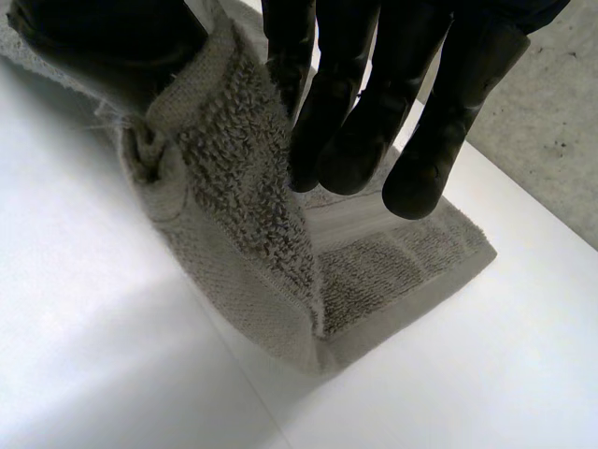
| true distance the spot at pixel (531, 253) to the spot at pixel (69, 406) | 44.3 centimetres. |
| measured distance the spot at pixel (386, 411) to the spot at pixel (591, 303) | 33.2 centimetres. |
| the spot at pixel (591, 303) z-depth | 38.9 centimetres. |
| real distance the spot at pixel (592, 82) to the spot at pixel (511, 237) | 24.8 centimetres. |
| distance from camera to the spot at pixel (592, 82) | 47.2 centimetres. |
